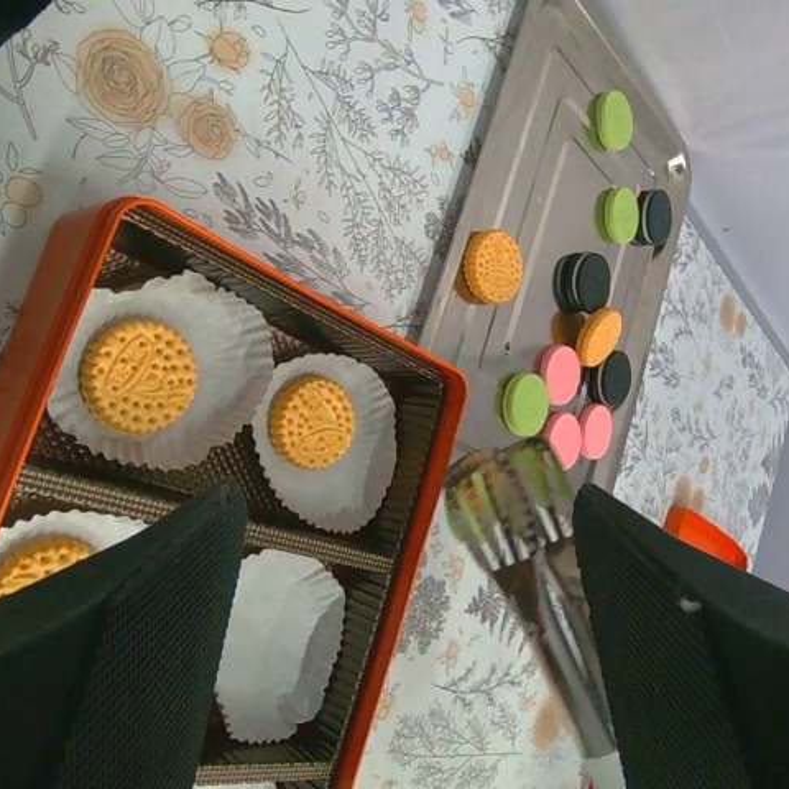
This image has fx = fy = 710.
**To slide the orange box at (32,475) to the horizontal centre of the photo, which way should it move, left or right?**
right

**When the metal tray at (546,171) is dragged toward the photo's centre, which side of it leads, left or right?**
left

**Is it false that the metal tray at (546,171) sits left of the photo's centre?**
yes

